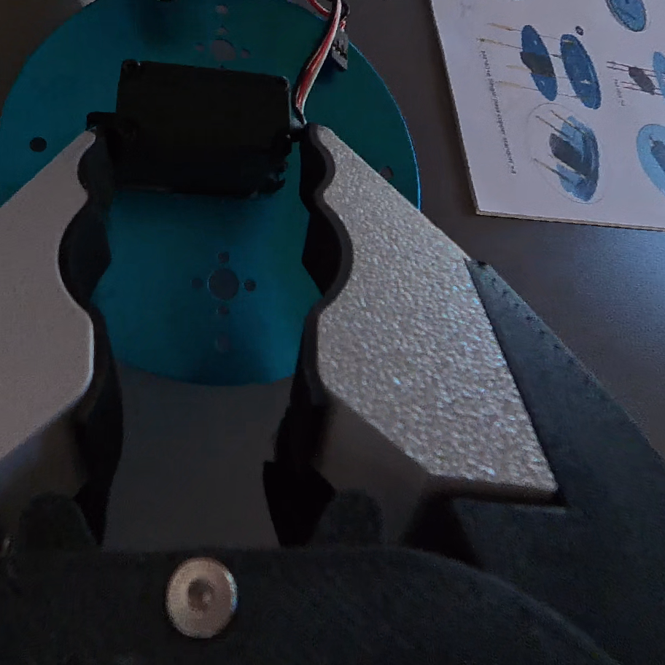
What's the camera's distance to the point at x=543, y=110? Answer: Close to 264 mm.
what is distance of the point at x=413, y=661 to the camera Answer: It's roughly 56 mm from the lens.
Given 100 mm, is the point at x=321, y=528 nearer the camera than that? Answer yes or no. Answer: Yes.
In this picture, how far from the camera is the point at x=498, y=514? Answer: The point at x=498, y=514 sits about 71 mm away.
For this image, determine the depth of the point at x=351, y=343. Answer: Estimated at 84 mm.
Checking: how far is the point at x=197, y=311 from my camera right now? Answer: Close to 147 mm.
Kindly provide the distance between the point at x=498, y=514 and the point at x=197, y=311. Answer: Somewhere around 94 mm.
